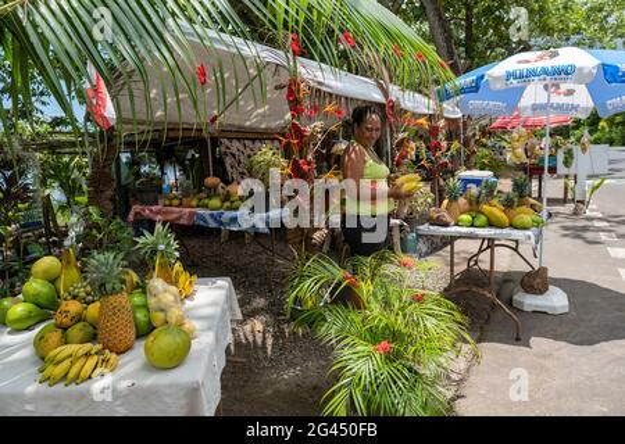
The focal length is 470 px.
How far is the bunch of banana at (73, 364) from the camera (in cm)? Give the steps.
Endpoints: (39, 369), (118, 359)
Actual span ≈ 33.2 cm
Apparent span = sqrt((118 - 39)^2 + (369 - 359)^2) = 80 px
Depth = focal length * actual span / apparent span = 470 * 33.2 / 80 = 195.1 cm
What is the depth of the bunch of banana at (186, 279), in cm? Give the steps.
Endpoints: (175, 261), (193, 294)
Actual span ≈ 22.6 cm
Apparent span = sqrt((193 - 175)^2 + (294 - 261)^2) = 38 px
Depth = focal length * actual span / apparent span = 470 * 22.6 / 38 = 279.5 cm
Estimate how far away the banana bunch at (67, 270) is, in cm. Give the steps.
Endpoints: (71, 248), (62, 298)
Actual span ≈ 27.8 cm
Apparent span = sqrt((71 - 62)^2 + (298 - 248)^2) = 51 px
Depth = focal length * actual span / apparent span = 470 * 27.8 / 51 = 256.2 cm
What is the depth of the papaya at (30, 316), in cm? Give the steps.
Endpoints: (6, 325), (48, 311)
Actual span ≈ 22.6 cm
Apparent span = sqrt((48 - 6)^2 + (325 - 311)^2) = 44 px
Depth = focal length * actual span / apparent span = 470 * 22.6 / 44 = 241.4 cm
